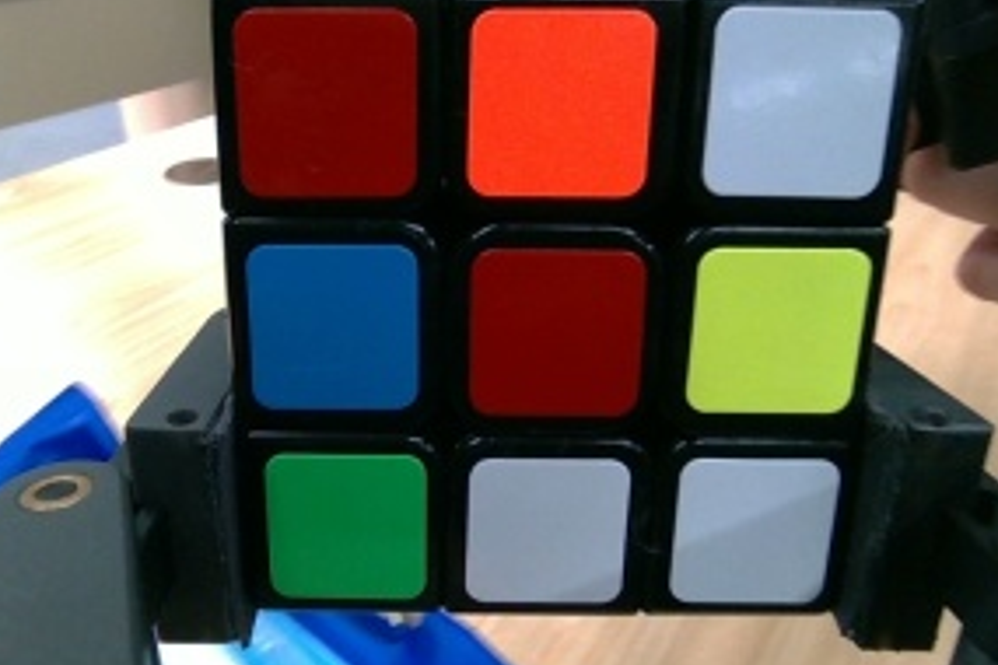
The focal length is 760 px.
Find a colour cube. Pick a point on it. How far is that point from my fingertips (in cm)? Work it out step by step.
Where the fingertips would meet: at (505, 379), depth ≈ 11.2 cm
Colour cube: at (558, 173), depth ≈ 7.1 cm
Forward = object depth − fingertip depth = 7.1 − 11.2 = -4.1 cm
Right of the fingertips ≈ 0.1 cm
Down from the fingertips ≈ -2.2 cm
Total distance = √(forward² + right² + down²) = √((-4.1)² + 0.1² + (-2.2)²) = 4.7 cm
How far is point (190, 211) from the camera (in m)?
0.43
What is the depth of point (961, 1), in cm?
14.9
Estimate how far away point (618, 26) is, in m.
0.07
